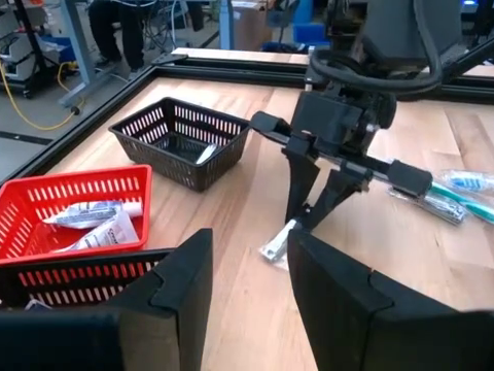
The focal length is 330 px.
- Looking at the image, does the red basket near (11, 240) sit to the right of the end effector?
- no
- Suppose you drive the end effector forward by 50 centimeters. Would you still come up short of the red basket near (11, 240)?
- no
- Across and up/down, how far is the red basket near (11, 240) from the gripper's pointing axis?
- 21.8 centimeters to the left / 10.4 centimeters down
